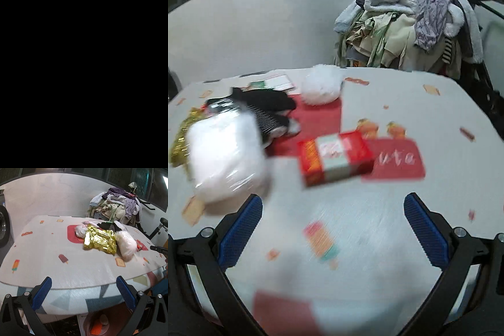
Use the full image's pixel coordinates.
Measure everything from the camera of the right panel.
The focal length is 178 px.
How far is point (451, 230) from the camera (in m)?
0.064
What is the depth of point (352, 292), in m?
0.124
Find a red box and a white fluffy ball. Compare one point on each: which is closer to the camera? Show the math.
Red box: pixel (335, 157), depth ≈ 20.9 cm
White fluffy ball: pixel (321, 84), depth ≈ 30.8 cm
Compare the depths: 20.9 < 30.8
Closer: red box
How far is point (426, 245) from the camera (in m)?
0.072
